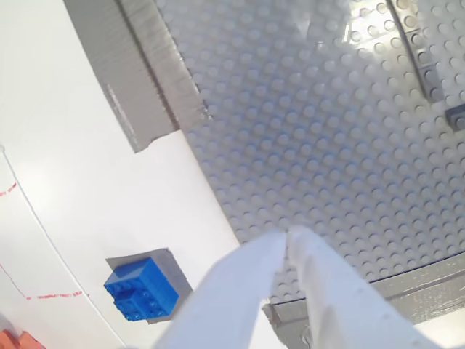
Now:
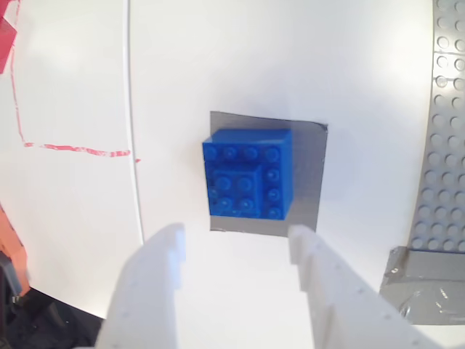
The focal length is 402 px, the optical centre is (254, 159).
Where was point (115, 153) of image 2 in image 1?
[75, 294]
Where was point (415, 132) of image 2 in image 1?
[225, 232]
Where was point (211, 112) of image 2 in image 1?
[106, 259]
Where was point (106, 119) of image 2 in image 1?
[60, 275]
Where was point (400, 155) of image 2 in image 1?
[224, 251]
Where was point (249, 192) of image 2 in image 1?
[134, 309]
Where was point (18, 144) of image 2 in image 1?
[23, 299]
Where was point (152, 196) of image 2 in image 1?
[108, 313]
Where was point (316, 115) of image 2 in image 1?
[159, 244]
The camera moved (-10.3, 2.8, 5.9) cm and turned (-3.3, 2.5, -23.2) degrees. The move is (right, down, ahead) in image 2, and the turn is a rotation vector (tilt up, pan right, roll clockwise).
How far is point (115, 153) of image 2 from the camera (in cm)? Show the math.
In image 1: (75, 294)
Lens distortion: too large to triangulate
Estimated depth ≈ 19.7 cm
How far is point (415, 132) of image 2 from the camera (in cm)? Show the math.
In image 1: (225, 232)
Lens distortion: too large to triangulate
Estimated depth ≈ 15.3 cm
